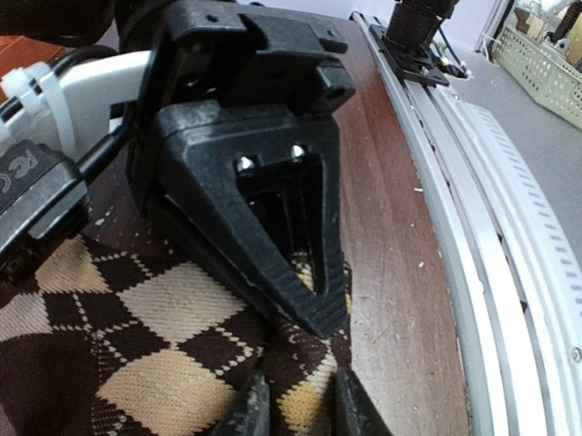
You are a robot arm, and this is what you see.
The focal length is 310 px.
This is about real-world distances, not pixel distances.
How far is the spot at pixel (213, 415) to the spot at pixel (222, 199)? Approx. 7.0 cm
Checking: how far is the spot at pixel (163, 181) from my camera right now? Approx. 8.3 cm
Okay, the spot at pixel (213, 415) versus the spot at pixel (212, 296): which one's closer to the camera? The spot at pixel (213, 415)
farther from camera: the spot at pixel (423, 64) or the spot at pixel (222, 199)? The spot at pixel (423, 64)
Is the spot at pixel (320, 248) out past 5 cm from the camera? Yes
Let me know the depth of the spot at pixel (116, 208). Approx. 14.3 cm
